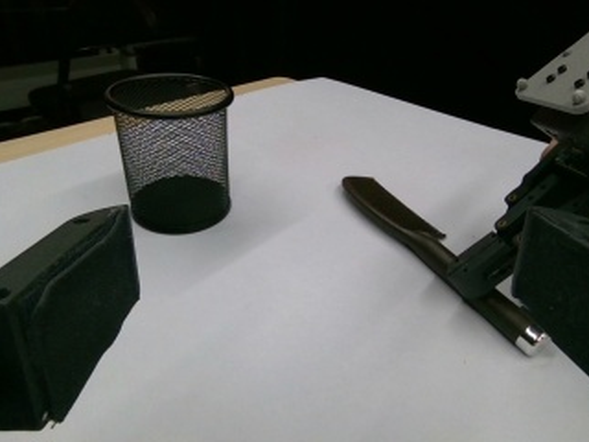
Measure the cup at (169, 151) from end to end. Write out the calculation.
Real span ≈ 12.7 cm
Opposite edges: (169, 74), (169, 232)
Apparent span = 232 - 74 = 158 px
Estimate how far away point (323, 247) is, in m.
0.312
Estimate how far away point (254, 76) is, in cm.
155.2
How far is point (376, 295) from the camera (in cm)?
27.3
